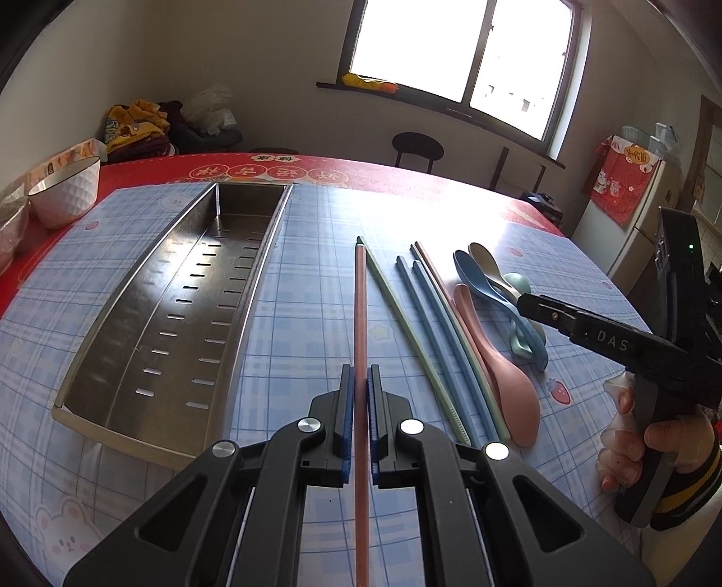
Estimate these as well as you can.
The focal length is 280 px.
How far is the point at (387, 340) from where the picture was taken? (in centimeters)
around 19.5 cm
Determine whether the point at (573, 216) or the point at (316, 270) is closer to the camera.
the point at (316, 270)
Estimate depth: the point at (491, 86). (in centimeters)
around 108.6 cm
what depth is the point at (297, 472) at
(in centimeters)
around 6.0 cm
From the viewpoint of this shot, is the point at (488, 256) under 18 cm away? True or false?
false
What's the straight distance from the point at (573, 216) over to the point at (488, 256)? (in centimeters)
around 200.4 cm
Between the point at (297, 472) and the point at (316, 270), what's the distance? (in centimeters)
around 19.4 cm
